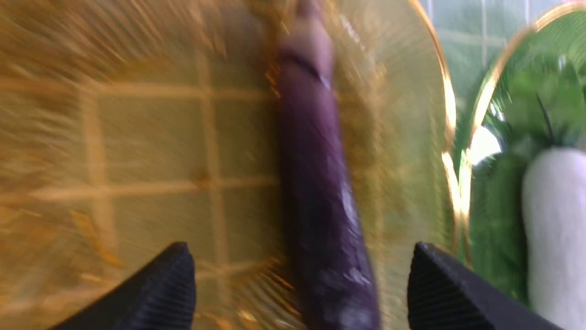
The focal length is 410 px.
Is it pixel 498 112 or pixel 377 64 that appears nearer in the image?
pixel 377 64

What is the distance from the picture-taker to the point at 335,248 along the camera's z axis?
178mm

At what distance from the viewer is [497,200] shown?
29.1 cm

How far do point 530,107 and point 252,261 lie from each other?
0.230 metres

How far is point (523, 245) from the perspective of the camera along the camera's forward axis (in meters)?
0.301

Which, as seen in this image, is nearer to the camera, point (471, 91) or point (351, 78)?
point (351, 78)

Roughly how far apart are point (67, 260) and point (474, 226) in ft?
0.777

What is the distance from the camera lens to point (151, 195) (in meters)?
0.174

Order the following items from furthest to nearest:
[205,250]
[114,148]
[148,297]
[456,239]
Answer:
[456,239]
[205,250]
[114,148]
[148,297]

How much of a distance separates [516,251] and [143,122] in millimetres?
268

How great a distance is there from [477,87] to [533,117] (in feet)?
0.228

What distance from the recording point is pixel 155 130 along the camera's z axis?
0.569ft

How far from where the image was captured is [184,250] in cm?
10.7

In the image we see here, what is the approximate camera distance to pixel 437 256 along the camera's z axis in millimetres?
104

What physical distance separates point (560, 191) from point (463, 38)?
0.380 ft

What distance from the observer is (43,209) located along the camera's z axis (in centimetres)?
15.5

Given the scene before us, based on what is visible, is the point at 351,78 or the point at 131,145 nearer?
the point at 131,145

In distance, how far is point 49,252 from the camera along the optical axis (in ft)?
0.513

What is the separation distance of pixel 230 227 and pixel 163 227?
0.100ft

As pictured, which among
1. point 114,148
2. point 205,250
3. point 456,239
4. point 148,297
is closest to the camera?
point 148,297

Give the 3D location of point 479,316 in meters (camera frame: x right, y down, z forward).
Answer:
(0.035, 0.028, 0.078)

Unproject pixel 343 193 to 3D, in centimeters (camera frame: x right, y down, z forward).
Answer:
(2.2, 1.0, 18.0)

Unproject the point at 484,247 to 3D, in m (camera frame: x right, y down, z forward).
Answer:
(0.129, 0.053, 0.282)
